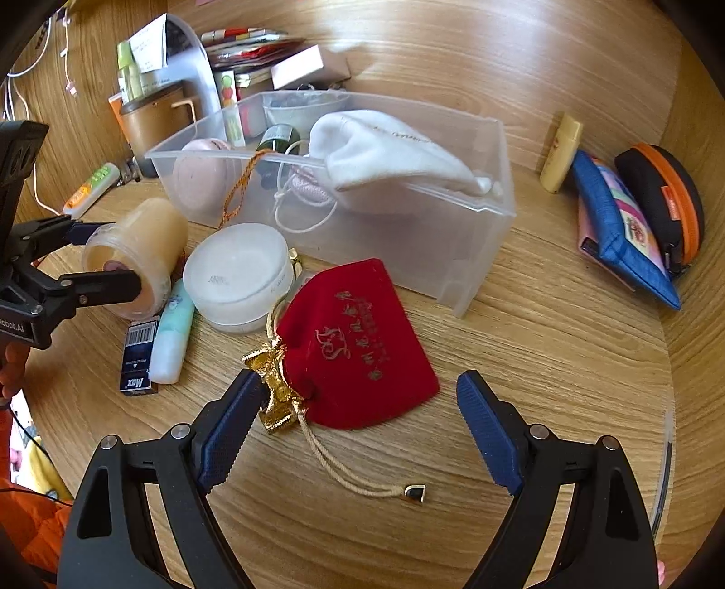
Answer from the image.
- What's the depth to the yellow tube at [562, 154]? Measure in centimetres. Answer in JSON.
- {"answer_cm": 22.1}
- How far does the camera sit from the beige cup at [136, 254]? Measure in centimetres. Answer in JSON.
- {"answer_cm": 11.7}
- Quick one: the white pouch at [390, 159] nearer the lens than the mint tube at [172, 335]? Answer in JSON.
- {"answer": true}
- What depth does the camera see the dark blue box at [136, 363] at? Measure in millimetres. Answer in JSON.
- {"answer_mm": 125}
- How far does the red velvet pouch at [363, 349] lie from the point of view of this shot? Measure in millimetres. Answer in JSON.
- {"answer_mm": 125}
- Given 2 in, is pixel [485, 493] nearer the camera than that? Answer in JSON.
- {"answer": false}
